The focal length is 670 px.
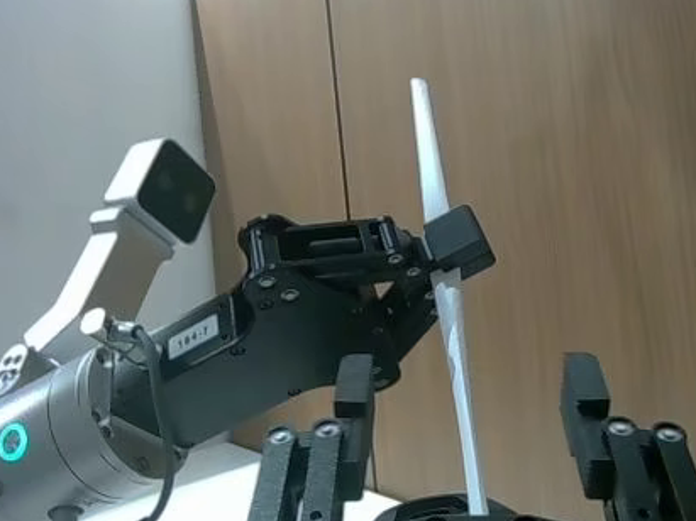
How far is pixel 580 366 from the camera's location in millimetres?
163

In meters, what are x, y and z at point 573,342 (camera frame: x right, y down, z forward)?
(0.159, 0.058, 0.459)

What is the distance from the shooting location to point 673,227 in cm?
38.6

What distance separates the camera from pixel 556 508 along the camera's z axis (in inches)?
19.63

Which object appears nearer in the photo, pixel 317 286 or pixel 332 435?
pixel 332 435

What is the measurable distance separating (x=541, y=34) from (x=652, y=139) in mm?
116

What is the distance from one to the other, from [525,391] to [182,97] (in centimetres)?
58.1

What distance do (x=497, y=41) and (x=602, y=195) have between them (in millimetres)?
147

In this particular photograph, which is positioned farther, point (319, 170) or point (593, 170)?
point (319, 170)

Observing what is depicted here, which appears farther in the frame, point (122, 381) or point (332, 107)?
point (332, 107)

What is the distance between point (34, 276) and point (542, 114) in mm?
568

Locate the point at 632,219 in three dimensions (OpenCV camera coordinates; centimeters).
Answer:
(18.1, -2.6, 40.8)

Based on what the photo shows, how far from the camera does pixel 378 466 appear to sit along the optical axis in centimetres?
69.1

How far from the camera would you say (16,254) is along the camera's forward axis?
74.0 cm

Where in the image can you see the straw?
(461,393)

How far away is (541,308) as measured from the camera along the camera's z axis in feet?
1.569

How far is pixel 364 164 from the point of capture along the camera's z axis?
0.632 metres

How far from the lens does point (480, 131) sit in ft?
1.672
